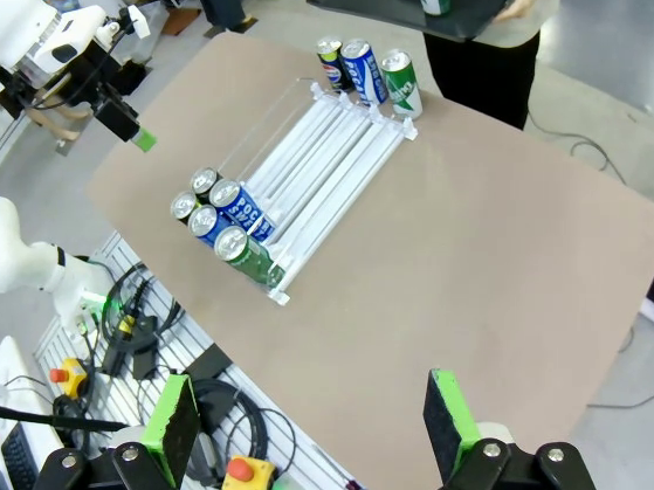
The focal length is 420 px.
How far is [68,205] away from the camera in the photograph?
2555mm

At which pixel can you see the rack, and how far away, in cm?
(319, 156), 77.1 cm

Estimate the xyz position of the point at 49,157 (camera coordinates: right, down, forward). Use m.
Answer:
(-2.301, -0.736, 2.970)

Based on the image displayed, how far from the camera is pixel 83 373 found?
0.912 m

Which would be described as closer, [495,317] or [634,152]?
[495,317]

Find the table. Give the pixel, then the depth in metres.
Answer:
(472,239), 0.619 metres

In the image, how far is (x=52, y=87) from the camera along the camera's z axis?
1.318 feet

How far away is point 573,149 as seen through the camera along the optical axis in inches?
60.09

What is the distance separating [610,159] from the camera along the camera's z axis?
4.772 ft

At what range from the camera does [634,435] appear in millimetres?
1077

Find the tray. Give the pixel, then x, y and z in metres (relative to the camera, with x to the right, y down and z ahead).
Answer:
(472, 5), at (0.242, -0.398, 0.602)

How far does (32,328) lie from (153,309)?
203.2cm

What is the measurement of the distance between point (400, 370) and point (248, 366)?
0.245m

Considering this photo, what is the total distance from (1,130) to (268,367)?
4.336 m

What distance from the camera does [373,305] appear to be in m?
0.631

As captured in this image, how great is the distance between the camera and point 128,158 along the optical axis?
1.003m

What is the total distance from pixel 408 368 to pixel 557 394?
0.214 m

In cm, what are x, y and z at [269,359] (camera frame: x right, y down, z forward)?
(-9.0, 18.1, 65.4)

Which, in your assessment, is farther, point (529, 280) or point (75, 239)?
point (75, 239)

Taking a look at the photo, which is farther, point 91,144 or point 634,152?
point 91,144
